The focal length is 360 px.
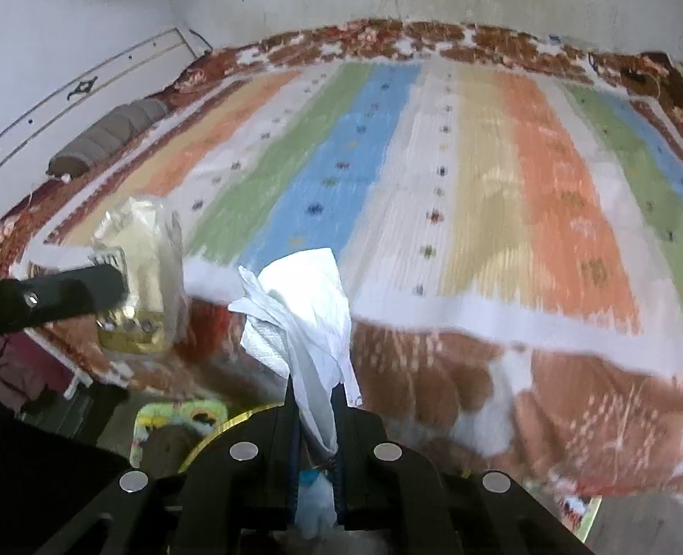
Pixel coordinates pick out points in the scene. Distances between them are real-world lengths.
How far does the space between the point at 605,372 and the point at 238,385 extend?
36.4 centimetres

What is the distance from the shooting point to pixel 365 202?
0.426 m

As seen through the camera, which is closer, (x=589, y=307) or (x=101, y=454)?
(x=589, y=307)

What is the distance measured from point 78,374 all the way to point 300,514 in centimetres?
66.6

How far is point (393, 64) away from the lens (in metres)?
0.841

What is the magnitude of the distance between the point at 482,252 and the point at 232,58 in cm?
131.2

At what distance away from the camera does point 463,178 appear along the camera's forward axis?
436mm

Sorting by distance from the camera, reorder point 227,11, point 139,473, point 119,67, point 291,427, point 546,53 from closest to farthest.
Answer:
point 139,473 < point 291,427 < point 546,53 < point 119,67 < point 227,11

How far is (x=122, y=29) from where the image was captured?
3.122 ft

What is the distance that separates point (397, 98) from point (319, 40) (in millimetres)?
677

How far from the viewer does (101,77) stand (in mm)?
927

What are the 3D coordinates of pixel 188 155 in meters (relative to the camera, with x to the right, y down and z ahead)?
(-0.304, -0.252, 0.638)

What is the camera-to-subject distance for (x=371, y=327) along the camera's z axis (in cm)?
29.7

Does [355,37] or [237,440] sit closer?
[237,440]

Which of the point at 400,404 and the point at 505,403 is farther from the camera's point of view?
the point at 400,404

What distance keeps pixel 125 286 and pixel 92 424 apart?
99.4 cm

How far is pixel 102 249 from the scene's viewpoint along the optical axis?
0.131 metres

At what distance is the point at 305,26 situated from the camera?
1.147 m

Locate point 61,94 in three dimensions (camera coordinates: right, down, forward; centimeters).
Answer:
(-93.3, -65.7, 80.6)

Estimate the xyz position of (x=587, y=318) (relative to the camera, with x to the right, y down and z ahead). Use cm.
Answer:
(22.9, 3.4, 26.9)

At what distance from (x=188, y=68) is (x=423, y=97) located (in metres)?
1.088

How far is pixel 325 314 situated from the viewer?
131 millimetres

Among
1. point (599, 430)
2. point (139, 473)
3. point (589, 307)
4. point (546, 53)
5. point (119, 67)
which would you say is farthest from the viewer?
point (119, 67)
